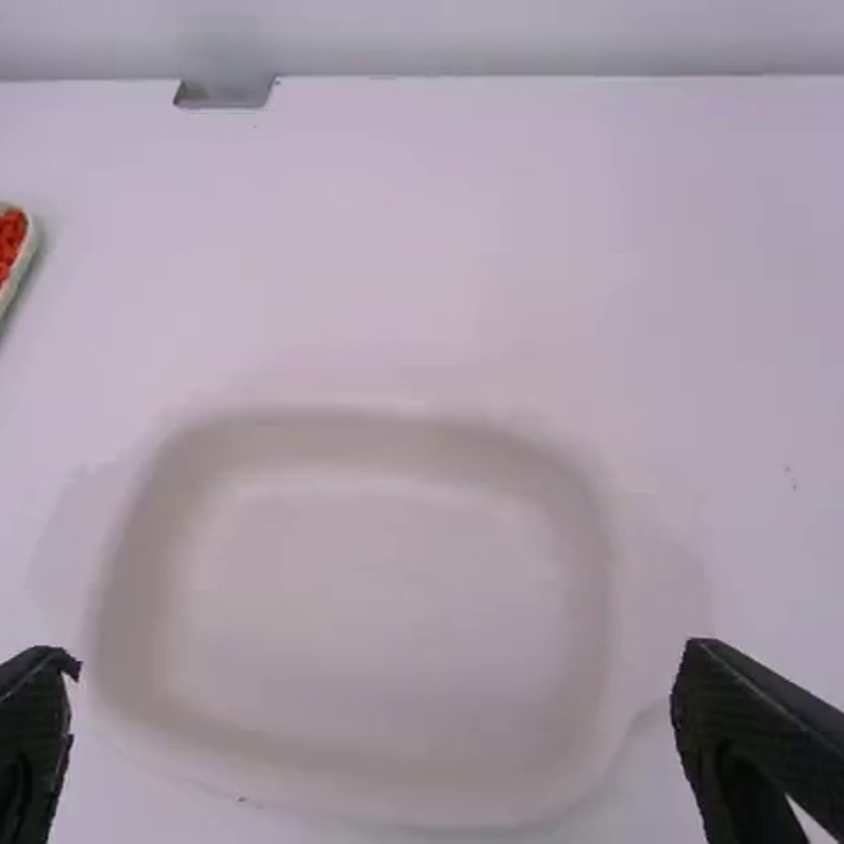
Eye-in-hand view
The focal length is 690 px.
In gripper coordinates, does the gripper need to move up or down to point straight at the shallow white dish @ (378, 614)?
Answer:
down
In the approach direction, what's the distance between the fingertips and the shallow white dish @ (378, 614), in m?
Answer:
about 0.142 m
